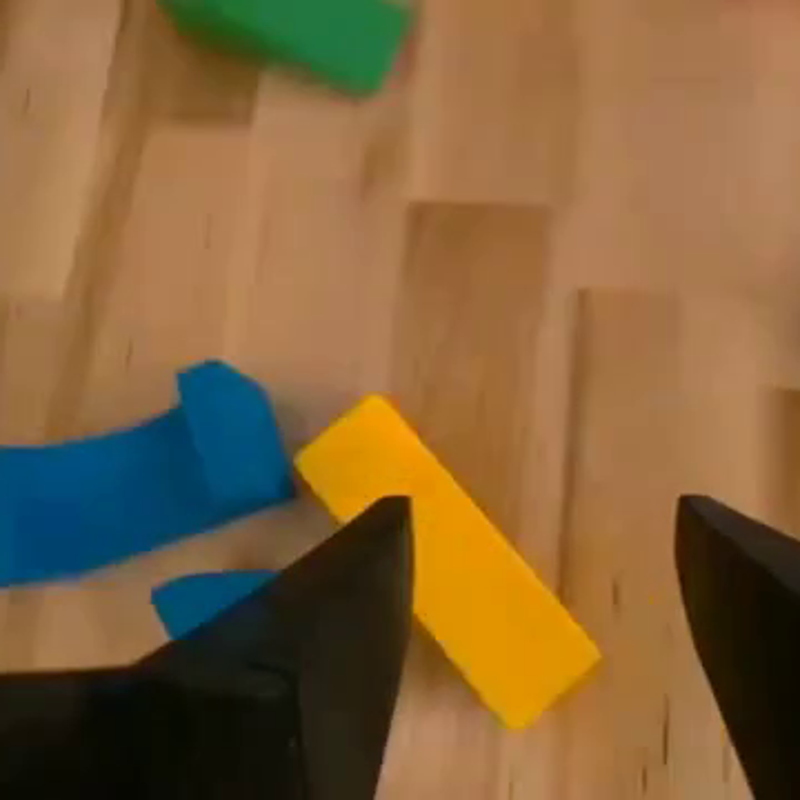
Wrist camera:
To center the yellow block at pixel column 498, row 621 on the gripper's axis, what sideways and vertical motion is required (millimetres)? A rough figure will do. 8 mm left and 40 mm down
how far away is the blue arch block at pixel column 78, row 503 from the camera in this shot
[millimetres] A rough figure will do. about 161 mm
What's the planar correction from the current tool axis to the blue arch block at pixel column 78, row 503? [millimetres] 102 mm left and 22 mm down
